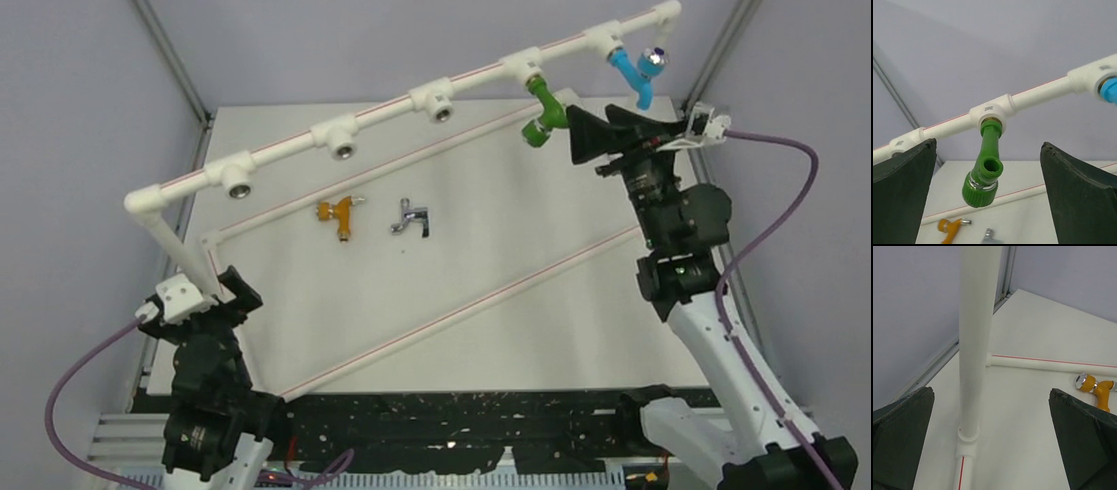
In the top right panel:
Query: The spot at pixel column 1059, row 89 — depth? (Unit: centimetres) Format: JSON
Result: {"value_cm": 25.9}
Query: The spot at pixel column 1046, row 11 — depth? (Unit: centimetres) Format: JSON
Result: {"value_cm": 46.7}
Query: The spot at pixel column 1070, row 12 — depth? (Unit: centimetres) Format: JSON
Result: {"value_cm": 44.7}
Query: The green faucet at column 985, row 167 — depth? (Unit: centimetres) Format: JSON
Result: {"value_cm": 19.3}
